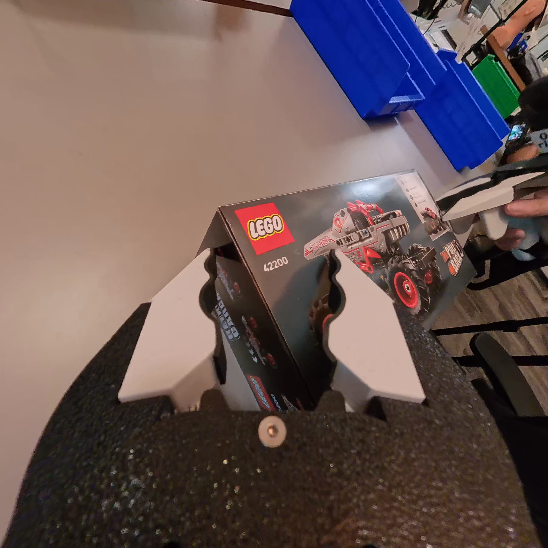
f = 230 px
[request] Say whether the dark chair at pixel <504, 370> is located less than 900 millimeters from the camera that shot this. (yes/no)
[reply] Yes.
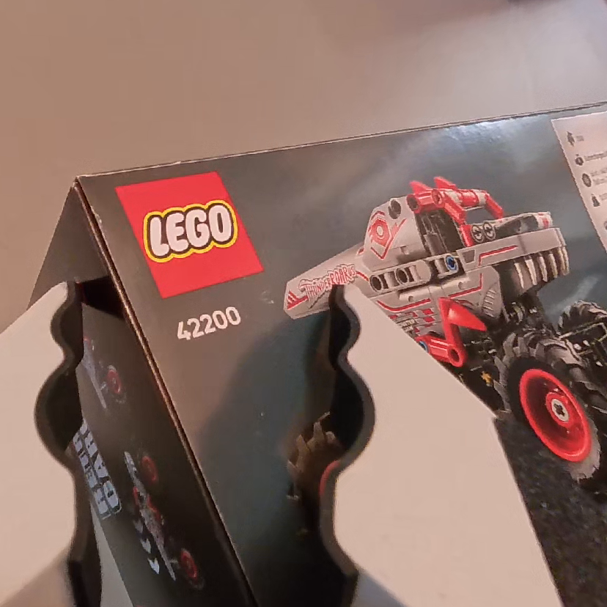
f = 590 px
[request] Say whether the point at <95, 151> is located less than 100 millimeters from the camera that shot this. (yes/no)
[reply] No.
